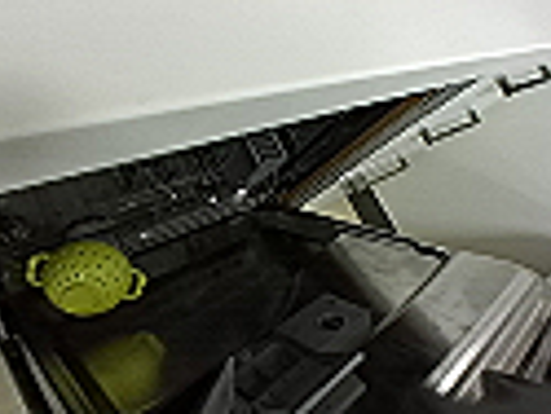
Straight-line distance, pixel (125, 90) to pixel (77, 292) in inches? Measured in 3D, the distance from pixel (125, 90) to pixel (77, 292) is 22.6 inches.
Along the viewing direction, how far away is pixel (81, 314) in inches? The photo places pixel (81, 314) at a depth of 24.7 inches.
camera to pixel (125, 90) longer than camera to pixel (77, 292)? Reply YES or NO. NO
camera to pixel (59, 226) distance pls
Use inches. Pixel (59, 226) is at a depth of 29.0 inches.
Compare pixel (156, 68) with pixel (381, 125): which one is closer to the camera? Checking pixel (156, 68) against pixel (381, 125), the one with less depth is pixel (156, 68).
